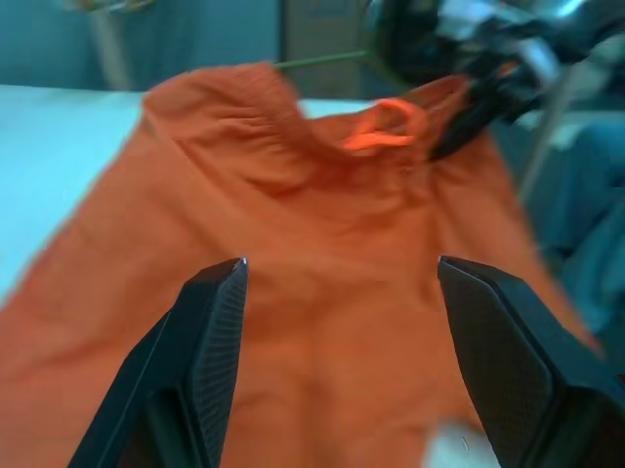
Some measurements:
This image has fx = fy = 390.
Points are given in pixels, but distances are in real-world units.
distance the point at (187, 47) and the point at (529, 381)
38.0 in
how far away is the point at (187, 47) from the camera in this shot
33.9 in
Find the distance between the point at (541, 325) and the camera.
2.6 in
